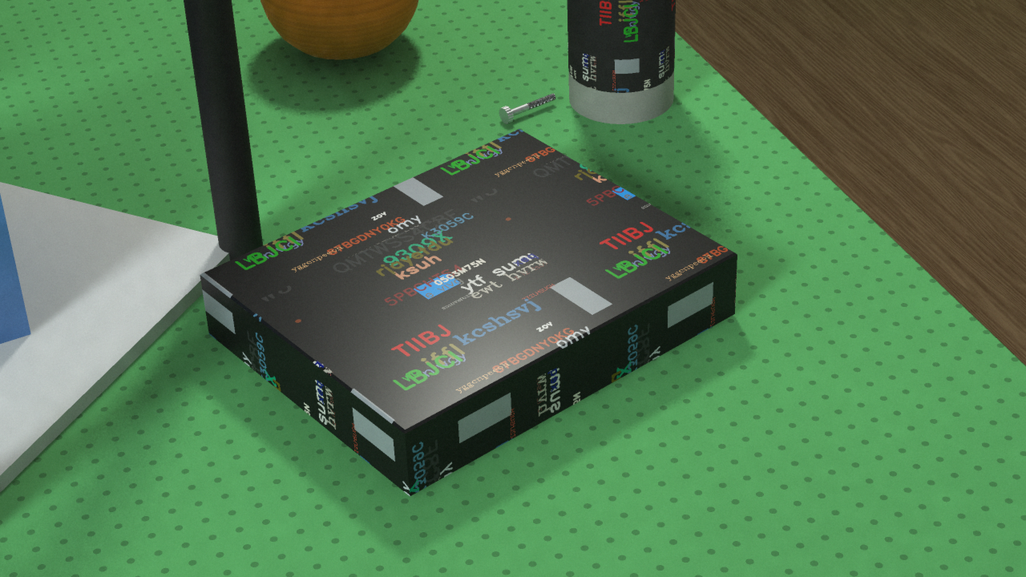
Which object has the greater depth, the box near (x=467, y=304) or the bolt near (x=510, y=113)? the bolt
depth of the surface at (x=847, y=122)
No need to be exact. roughly 201 centimeters
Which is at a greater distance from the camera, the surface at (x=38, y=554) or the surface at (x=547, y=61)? the surface at (x=547, y=61)
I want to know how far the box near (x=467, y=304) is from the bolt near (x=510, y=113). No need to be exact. roughly 17 centimeters
